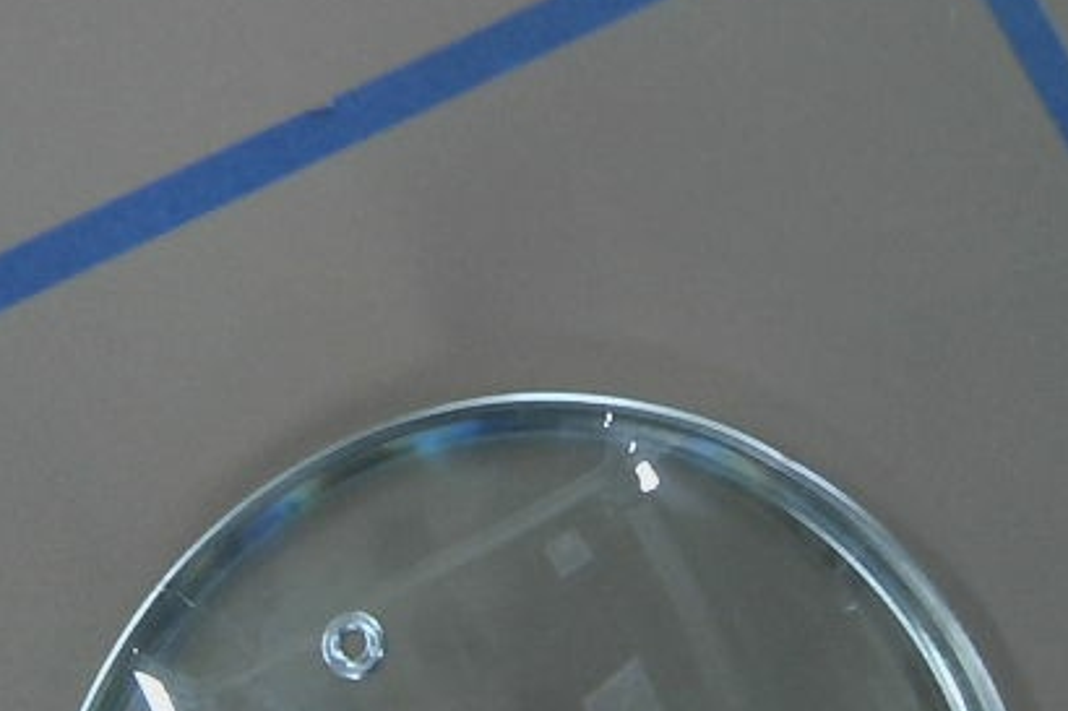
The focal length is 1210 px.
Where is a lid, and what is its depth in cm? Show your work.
Location: (506, 610)
Opposite edges: (126, 635), (962, 635)
Size in pixels = 962 − 126 = 836 px
Physical size ≈ 15.5 cm
Depth = focal length × physical size ÷ size in pixels = 1210 × 15.5 ÷ 836 = 22.4 cm
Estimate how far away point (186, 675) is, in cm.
22.0
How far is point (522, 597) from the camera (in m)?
0.225
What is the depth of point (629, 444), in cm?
23.0
